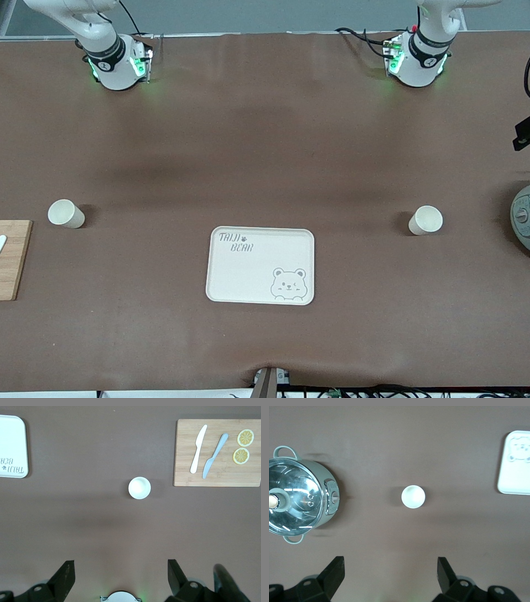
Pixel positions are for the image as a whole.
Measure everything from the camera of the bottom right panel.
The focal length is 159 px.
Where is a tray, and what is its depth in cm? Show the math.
Pixel: (515, 471)
Edges: (513, 431), (513, 494)
Size in the image = 494 - 431 = 63 px
Real size ≈ 22.2 cm
Distance from the camera = focal length × real size / size in the image = 159 × 22.2 / 63 = 56.0 cm
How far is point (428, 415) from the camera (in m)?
0.55
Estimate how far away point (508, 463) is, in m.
0.57
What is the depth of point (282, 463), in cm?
46.0
